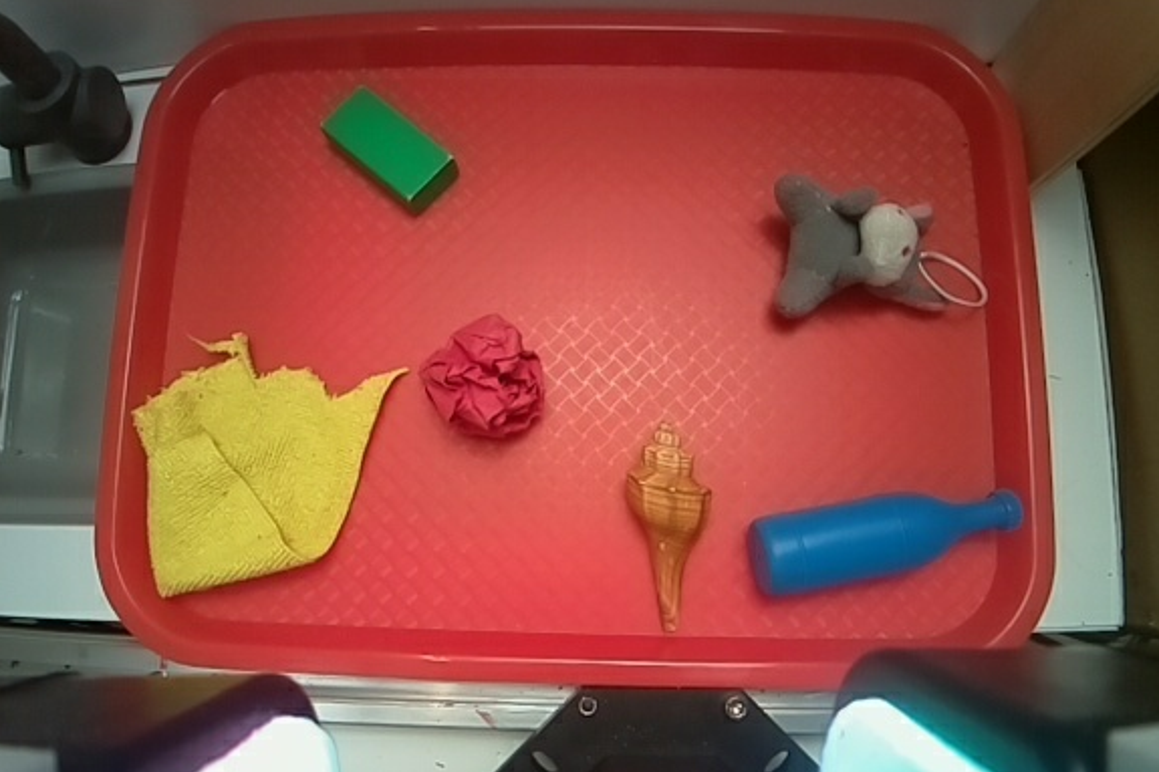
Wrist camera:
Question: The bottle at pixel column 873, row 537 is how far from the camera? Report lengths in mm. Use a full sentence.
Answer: From where the picture was taken, the bottle at pixel column 873, row 537 is about 263 millimetres away.

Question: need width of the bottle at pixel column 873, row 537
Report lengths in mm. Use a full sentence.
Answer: Side to side, the width of the bottle at pixel column 873, row 537 is about 32 millimetres.

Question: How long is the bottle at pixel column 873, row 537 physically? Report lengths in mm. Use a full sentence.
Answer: Tip to tip, the bottle at pixel column 873, row 537 measures about 115 millimetres.

